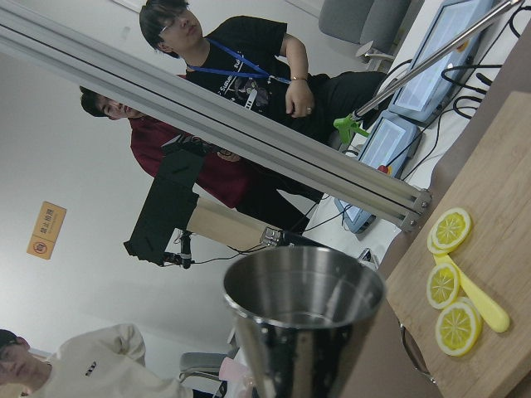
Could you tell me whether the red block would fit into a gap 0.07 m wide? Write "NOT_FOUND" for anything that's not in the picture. NOT_FOUND
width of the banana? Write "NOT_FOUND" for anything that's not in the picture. NOT_FOUND
